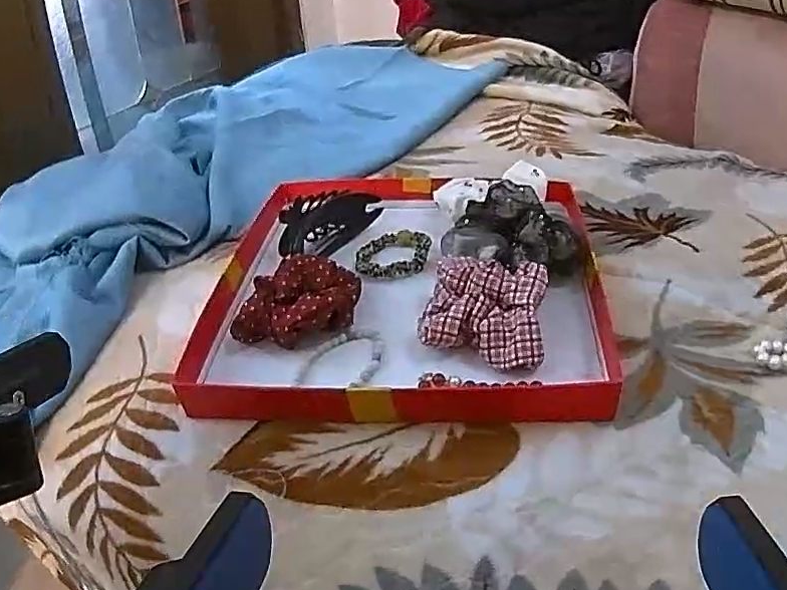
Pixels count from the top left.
The range from the camera to the checked scrunchie at column 491, row 309 is 38.1 cm.
Seen from the camera, the grey scrunchie at column 510, row 233 lies at a depth of 43.9 cm.
The dark red dotted scrunchie at column 296, row 298 is roughly 7.3 cm across.
Comparing the dark red dotted scrunchie at column 296, row 298 with the red tray, the nearer to the camera is the red tray.
Measured point to point, the red tray at column 396, row 404 and the grey scrunchie at column 510, row 233 are 16.7 cm apart.
